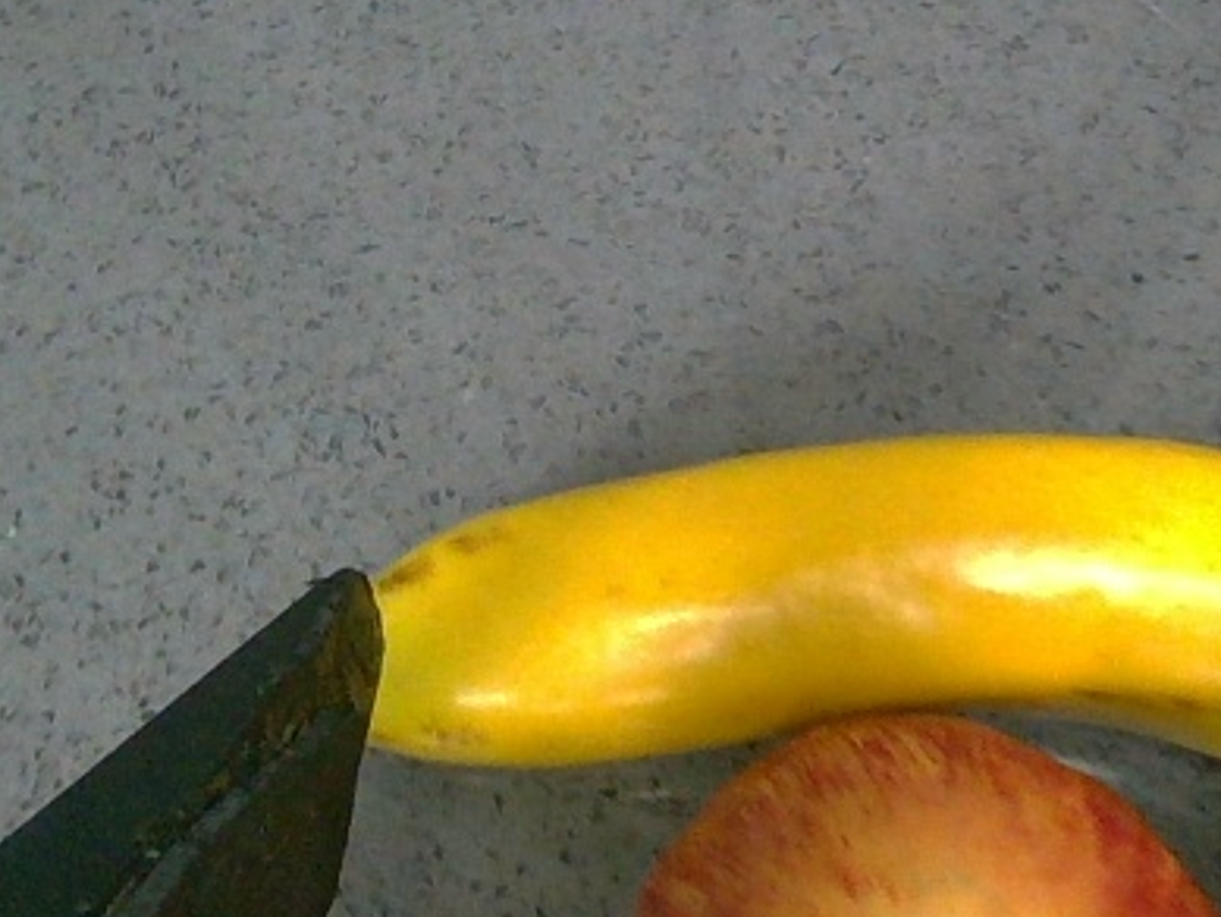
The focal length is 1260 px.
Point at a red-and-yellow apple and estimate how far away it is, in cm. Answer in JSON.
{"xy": [905, 890], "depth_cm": 10.8}
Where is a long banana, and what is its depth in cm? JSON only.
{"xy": [1219, 604], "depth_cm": 13.7}
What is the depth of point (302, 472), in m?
0.191
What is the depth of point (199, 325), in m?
0.205
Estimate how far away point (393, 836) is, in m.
0.164
